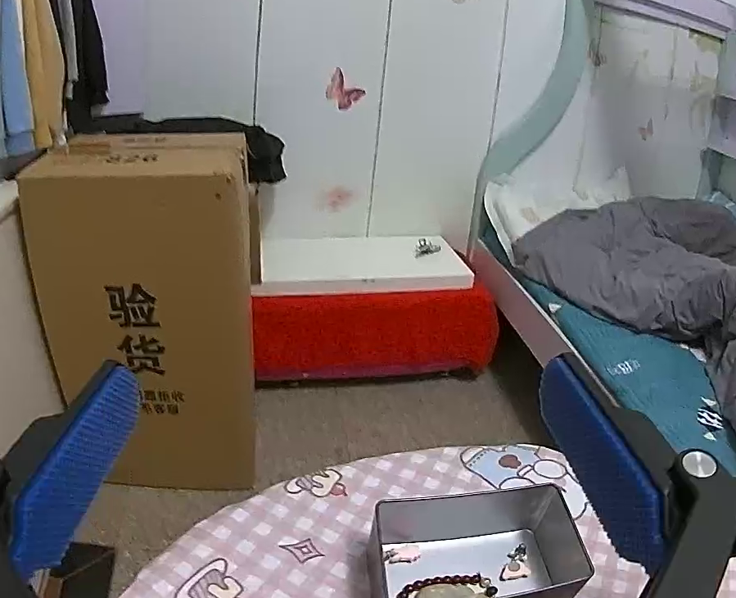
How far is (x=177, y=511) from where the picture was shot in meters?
1.134

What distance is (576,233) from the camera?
1.456 metres

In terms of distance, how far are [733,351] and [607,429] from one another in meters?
1.199

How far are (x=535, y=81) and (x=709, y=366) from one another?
1.080 m

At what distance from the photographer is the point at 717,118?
172.0cm

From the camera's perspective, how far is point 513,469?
1.481 feet

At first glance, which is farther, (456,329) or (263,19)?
(456,329)

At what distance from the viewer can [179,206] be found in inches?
32.44

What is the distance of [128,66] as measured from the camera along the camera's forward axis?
3.991 ft

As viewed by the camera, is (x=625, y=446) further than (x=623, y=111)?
No

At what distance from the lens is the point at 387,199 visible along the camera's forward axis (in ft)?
5.459

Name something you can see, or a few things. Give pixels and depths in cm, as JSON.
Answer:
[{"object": "tall cardboard box", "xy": [147, 312], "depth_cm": 92.6}, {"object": "pale pendant", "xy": [436, 590], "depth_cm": 33.6}, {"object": "silver metal tin", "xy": [571, 542], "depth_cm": 32.2}, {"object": "red bench", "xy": [369, 320], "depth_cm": 144.8}]

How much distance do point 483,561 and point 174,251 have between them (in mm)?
734

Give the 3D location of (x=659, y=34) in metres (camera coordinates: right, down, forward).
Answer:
(1.152, -0.958, 1.517)

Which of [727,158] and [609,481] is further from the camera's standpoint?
[727,158]

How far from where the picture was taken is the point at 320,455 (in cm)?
136.4

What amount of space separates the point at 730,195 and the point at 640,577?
2099 millimetres

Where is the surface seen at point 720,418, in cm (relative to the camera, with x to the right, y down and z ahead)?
(76.5, 29.3, 89.1)
